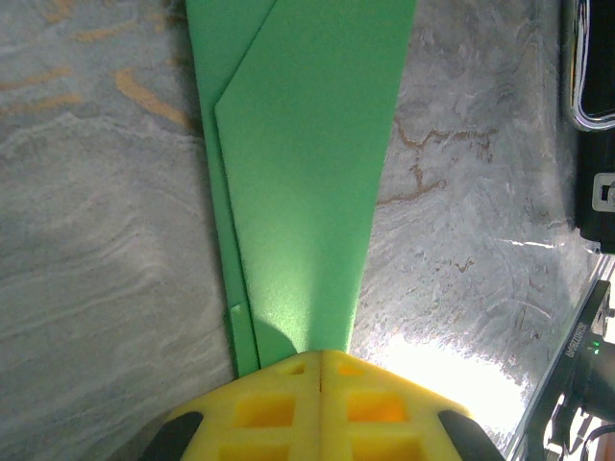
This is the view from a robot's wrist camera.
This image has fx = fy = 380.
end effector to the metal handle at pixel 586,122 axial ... 14 centimetres
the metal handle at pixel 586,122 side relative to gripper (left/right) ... Right
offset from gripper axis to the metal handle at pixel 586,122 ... Right by 15 centimetres, then up by 4 centimetres
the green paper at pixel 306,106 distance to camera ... 8 centimetres
